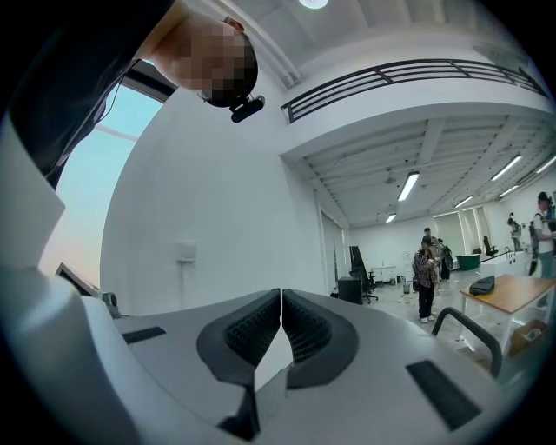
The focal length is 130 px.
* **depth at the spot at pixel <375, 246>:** 4.5 m
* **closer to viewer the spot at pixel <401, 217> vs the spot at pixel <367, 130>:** the spot at pixel <367, 130>
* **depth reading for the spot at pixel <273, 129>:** 1.4 m
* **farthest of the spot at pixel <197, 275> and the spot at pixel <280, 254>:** the spot at pixel <280, 254>
